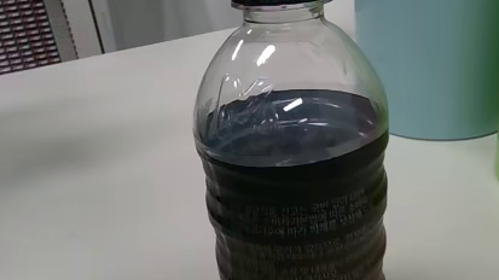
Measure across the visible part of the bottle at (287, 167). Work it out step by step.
True size ≈ 6.0 cm
Endpoints: (203, 167), (383, 167)
Apparent size = 383 − 203 = 180 px
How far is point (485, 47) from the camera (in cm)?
36.9
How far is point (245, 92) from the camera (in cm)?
14.3
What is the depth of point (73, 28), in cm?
142.0
